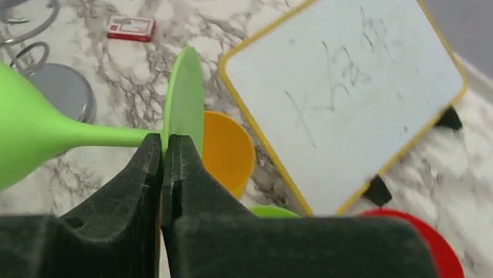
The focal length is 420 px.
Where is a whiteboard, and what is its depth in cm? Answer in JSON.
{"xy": [352, 75], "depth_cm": 47.7}
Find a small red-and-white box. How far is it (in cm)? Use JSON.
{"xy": [122, 28], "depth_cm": 63.7}
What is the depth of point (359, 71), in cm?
48.1
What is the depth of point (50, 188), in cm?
50.3
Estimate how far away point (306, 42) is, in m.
0.463
